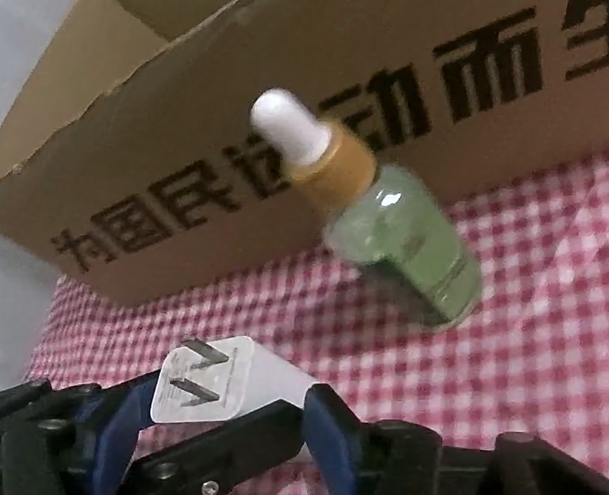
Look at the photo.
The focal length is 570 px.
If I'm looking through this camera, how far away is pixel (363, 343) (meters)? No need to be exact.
roughly 0.22 m
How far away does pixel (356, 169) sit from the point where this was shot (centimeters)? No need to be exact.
roughly 16 cm
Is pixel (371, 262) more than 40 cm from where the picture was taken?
no
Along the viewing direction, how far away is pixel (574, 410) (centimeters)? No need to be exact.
roughly 16 cm
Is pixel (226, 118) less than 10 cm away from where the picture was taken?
no
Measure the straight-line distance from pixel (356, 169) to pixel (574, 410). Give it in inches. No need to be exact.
roughly 4 in
